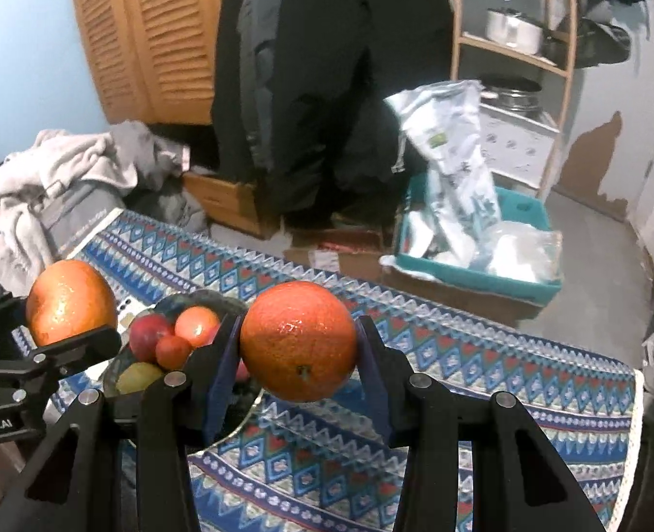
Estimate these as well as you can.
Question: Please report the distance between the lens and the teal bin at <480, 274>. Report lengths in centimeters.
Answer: 47.6 centimetres

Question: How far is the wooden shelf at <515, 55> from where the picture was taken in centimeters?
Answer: 44.1 centimetres

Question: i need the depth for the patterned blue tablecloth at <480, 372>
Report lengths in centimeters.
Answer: 34.8 centimetres

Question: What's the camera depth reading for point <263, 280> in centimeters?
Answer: 45.3 centimetres

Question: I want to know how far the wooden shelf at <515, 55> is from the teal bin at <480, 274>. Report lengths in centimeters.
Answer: 49.7 centimetres

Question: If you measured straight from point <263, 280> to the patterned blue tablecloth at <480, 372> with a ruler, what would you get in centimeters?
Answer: 34.6 centimetres

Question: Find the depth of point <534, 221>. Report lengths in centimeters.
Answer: 59.0 centimetres

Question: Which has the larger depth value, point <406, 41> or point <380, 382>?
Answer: point <406, 41>

